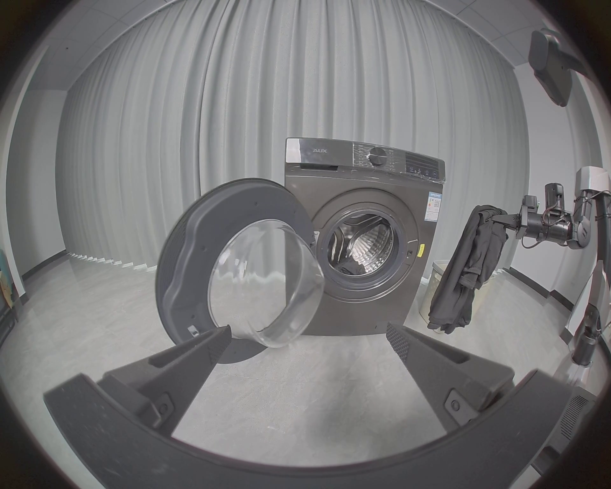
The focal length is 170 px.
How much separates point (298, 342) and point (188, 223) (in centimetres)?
72.7

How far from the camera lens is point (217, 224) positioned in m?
0.238

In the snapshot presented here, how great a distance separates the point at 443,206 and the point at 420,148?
479mm

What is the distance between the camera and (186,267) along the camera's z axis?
208 mm

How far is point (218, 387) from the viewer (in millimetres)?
467

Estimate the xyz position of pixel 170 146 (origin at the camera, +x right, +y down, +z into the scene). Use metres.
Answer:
(-0.896, -0.652, 0.812)

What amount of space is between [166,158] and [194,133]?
10.91 inches

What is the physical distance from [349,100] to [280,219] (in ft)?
3.223

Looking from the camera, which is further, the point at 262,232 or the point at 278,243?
the point at 278,243

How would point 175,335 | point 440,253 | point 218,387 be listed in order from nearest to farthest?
1. point 175,335
2. point 218,387
3. point 440,253

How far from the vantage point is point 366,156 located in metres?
0.464

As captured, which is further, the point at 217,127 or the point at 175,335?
the point at 217,127

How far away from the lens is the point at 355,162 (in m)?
0.468

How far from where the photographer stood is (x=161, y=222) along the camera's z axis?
101.0cm

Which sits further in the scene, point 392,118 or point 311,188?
point 392,118

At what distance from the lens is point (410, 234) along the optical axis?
0.559 meters

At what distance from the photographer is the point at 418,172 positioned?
46.8 centimetres

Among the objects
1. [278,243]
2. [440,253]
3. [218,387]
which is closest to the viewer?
[278,243]

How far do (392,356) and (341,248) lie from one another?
1.941 feet

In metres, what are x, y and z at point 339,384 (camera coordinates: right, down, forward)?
(0.130, 0.540, 0.515)

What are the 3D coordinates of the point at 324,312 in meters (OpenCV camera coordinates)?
(0.085, 0.299, 0.694)

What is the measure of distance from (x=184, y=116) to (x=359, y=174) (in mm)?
1158

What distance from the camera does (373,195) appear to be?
1.698 ft
